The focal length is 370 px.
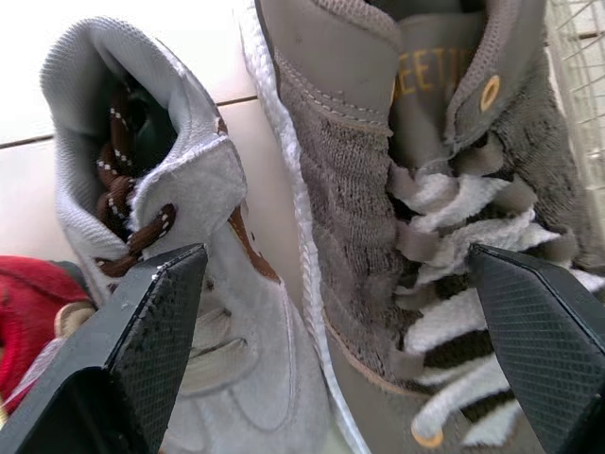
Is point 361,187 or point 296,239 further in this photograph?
point 296,239

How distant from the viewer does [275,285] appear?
15.1cm

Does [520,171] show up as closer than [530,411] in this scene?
No

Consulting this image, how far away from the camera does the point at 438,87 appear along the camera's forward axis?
0.091 meters

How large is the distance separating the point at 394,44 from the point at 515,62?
30mm

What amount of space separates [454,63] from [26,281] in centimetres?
14.9

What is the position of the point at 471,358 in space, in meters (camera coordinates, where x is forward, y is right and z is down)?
(0.099, 0.045, 0.037)

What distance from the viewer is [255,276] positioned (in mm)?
140

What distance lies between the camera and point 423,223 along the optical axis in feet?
0.310

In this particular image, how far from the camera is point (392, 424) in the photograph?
117 millimetres

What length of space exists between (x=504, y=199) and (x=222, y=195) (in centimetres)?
7.8

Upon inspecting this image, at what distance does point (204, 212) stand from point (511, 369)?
8.7 cm

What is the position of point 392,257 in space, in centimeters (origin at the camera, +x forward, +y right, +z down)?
(10.3, 2.4, 0.9)

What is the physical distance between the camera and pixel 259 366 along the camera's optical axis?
14.6cm

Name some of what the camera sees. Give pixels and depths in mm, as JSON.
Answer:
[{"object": "tan shoe", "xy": [378, 189], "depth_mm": 96}]

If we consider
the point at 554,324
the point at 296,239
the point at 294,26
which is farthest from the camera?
the point at 296,239

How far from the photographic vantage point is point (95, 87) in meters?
0.107

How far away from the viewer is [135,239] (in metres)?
0.096
